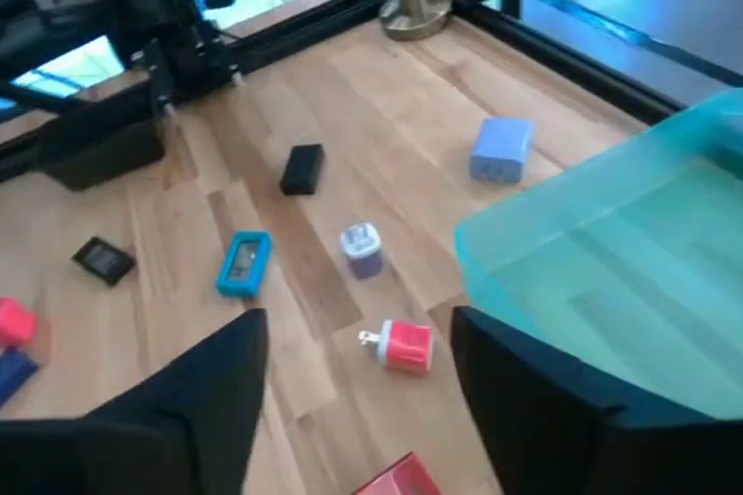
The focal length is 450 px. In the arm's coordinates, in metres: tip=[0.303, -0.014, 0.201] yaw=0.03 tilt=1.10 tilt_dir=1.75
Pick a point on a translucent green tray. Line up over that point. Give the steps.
Translucent green tray: at (621, 261)
Where the gripper would land: below the picture
Error right in the picture ≈ 0.158 m
Error up in the picture ≈ 0.156 m
Picture right, in the arm's axes = (cos(yaw), sin(yaw)) = (cos(0.03), sin(0.03)) = (1.000, 0.030)
Picture up, in the arm's axes = (-sin(yaw), cos(yaw)) = (-0.030, 1.000)
Move = error right × picture right + error up × picture up = 0.158 × (1.000, 0.030) + 0.156 × (-0.030, 1.000) = (0.153, 0.161) m
Goal = tip + move = (0.303, -0.014) + (0.153, 0.161) = (0.456, 0.147) m
Distance to move = √(0.153² + 0.161²) = 0.222 m
Lined up before moving (within 0.02 m)? 0.222 ≥ 0.02, so no
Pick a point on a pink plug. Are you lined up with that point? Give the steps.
Pink plug: at (399, 343)
Where the gripper would land: below the picture
Error right in the picture ≈ -0.012 m
Error up in the picture ≈ 0.094 m
Picture right, in the arm's axes = (cos(yaw), sin(yaw)) = (cos(0.03), sin(0.03)) = (1.000, 0.030)
Picture up, in the arm's axes = (-sin(yaw), cos(yaw)) = (-0.030, 1.000)
Move = error right × picture right + error up × picture up = -0.012 × (1.000, 0.030) + 0.094 × (-0.030, 1.000) = (-0.015, 0.094) m
Goal = tip + move = (0.303, -0.014) + (-0.015, 0.094) = (0.288, 0.080) m
Distance to move = √((-0.015)² + 0.094²) = 0.095 m
Lined up (within 0.02 m)? 0.095 ≥ 0.02, so no
